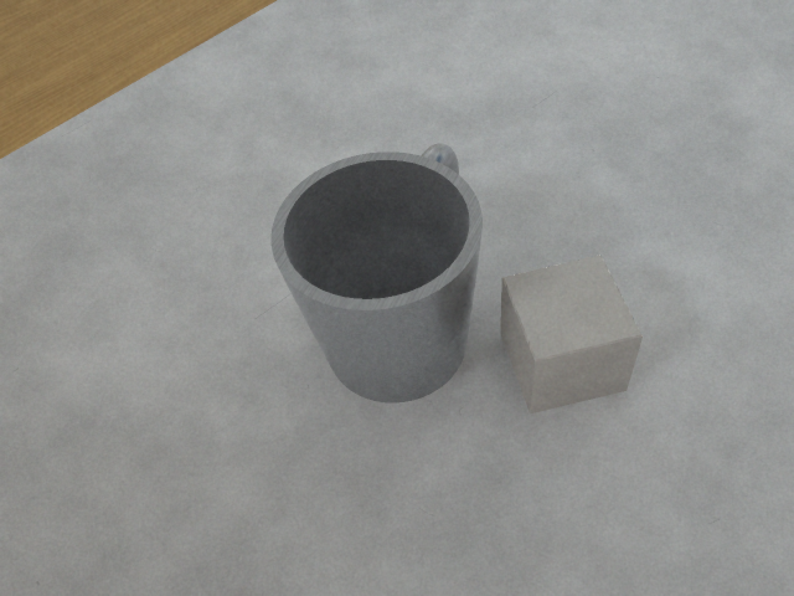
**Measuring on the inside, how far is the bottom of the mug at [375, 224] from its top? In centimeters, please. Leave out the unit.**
7

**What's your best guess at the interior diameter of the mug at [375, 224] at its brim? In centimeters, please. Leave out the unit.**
6

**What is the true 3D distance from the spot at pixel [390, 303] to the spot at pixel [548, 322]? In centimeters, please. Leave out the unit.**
6

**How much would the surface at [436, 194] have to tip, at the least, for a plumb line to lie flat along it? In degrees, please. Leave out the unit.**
5

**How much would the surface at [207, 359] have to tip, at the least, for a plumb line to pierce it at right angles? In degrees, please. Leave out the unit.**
0

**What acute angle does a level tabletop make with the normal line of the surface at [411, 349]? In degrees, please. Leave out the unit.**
6

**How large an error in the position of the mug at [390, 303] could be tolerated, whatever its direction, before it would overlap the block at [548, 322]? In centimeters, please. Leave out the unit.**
1

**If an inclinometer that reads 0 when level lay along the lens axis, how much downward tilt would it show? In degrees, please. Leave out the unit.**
53

